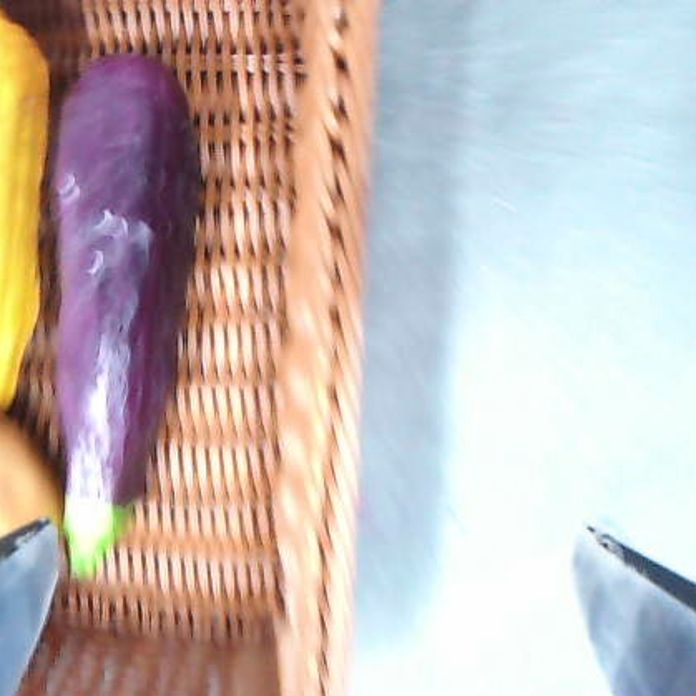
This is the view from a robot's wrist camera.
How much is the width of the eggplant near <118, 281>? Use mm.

37 mm

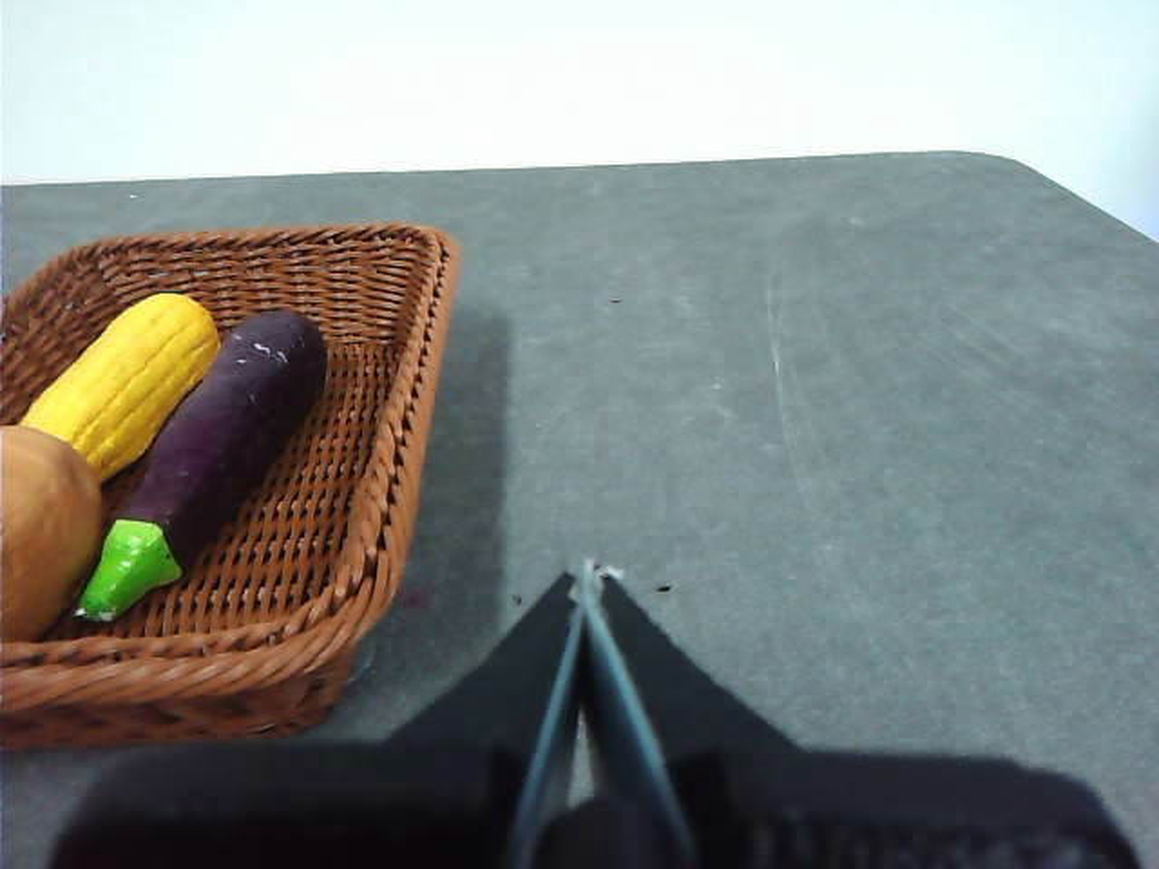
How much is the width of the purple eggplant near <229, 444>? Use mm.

36 mm

